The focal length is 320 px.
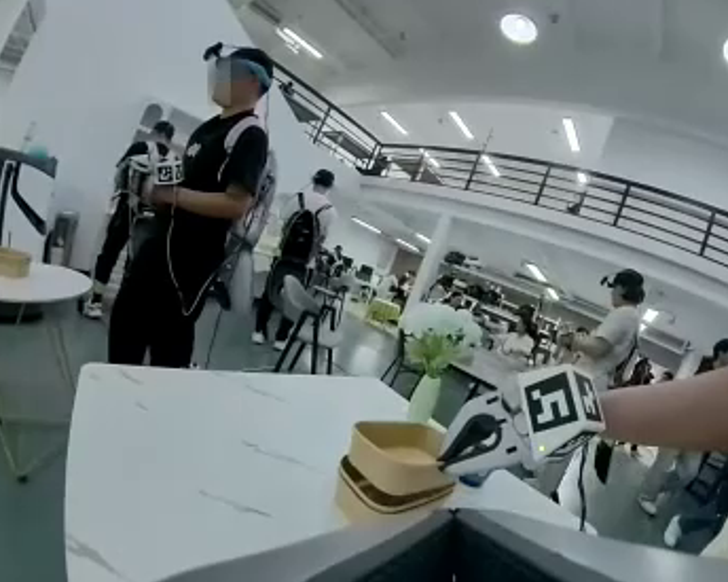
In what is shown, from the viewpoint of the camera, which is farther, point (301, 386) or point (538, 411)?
point (301, 386)

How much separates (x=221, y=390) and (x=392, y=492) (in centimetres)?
40.1

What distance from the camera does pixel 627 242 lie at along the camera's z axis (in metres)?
3.140

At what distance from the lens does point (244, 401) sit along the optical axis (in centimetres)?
58.2

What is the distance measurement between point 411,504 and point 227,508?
0.218 metres

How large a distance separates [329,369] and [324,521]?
2399 millimetres

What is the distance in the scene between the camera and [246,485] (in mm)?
366

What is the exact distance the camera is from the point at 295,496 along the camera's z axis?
1.209 feet

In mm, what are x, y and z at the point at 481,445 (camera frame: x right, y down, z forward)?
(135, 185, 335)

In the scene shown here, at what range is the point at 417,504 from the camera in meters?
0.341

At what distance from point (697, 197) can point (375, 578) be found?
5.007m

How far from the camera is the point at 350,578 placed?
0.056m

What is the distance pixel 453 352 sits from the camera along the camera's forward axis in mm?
630

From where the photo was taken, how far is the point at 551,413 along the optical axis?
253 mm

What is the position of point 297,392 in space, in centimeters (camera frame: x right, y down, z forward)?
(-15.1, 21.5, 69.0)

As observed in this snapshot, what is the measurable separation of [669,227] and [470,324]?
13.957 ft

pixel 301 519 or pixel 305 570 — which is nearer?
pixel 305 570

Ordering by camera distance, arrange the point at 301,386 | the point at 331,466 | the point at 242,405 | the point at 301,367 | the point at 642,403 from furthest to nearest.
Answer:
the point at 301,367, the point at 301,386, the point at 242,405, the point at 331,466, the point at 642,403

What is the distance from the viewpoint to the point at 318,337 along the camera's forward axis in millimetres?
2397

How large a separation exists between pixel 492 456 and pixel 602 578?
30.4 centimetres

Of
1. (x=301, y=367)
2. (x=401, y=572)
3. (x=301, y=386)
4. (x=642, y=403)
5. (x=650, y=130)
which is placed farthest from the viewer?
(x=650, y=130)

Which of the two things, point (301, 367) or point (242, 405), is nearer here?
point (242, 405)

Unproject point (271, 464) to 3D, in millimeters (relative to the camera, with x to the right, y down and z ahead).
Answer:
(-142, 238, 424)
